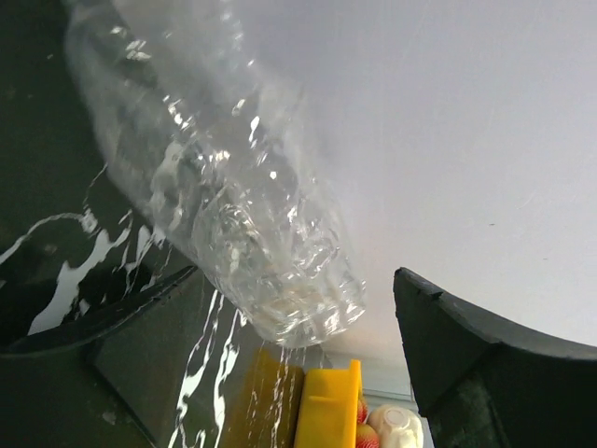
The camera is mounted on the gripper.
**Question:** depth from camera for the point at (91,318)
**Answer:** About 8.9 centimeters from the camera.

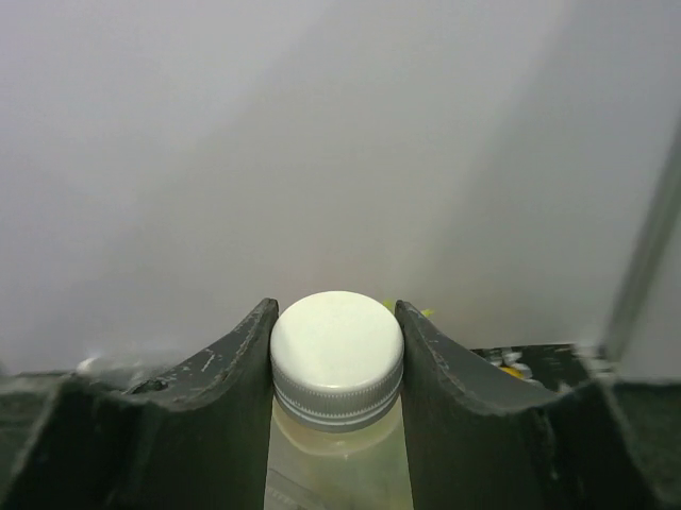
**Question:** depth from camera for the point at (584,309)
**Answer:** About 73.1 centimeters from the camera.

